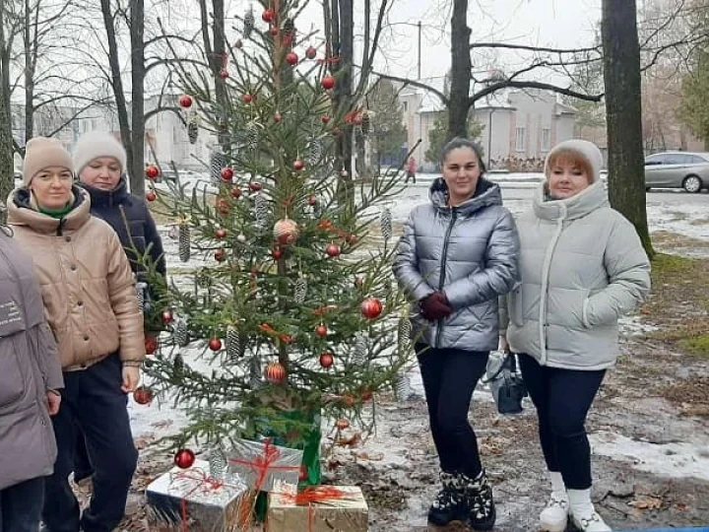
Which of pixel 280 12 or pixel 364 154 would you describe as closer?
pixel 280 12

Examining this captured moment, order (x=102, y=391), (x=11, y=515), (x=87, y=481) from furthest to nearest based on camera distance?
(x=87, y=481) → (x=102, y=391) → (x=11, y=515)

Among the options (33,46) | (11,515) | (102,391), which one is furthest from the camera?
(33,46)

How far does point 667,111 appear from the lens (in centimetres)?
5427

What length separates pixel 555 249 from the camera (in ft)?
11.9

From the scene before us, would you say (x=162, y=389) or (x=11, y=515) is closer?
(x=11, y=515)

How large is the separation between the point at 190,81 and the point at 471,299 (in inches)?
69.6

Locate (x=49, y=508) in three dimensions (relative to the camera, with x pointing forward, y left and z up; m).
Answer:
(3.29, 1.44, -1.15)

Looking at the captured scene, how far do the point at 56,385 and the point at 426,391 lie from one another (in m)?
1.91

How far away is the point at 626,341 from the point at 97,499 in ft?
19.9

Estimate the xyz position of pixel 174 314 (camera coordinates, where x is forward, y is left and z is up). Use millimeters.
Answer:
(3480, 888, -241)

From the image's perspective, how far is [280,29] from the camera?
3.56m

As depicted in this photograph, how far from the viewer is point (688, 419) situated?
5539 millimetres

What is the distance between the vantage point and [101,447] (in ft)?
10.6

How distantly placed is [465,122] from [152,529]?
11228 mm

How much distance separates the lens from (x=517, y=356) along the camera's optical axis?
3993 millimetres

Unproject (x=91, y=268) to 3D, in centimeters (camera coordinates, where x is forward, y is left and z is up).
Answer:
(309, 116, -1)

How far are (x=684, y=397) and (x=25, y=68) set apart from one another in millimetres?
22872

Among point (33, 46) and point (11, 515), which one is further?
point (33, 46)

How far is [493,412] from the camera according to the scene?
18.6 ft

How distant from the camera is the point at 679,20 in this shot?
28.4 metres

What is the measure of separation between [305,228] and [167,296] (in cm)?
75

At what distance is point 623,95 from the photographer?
1066 cm
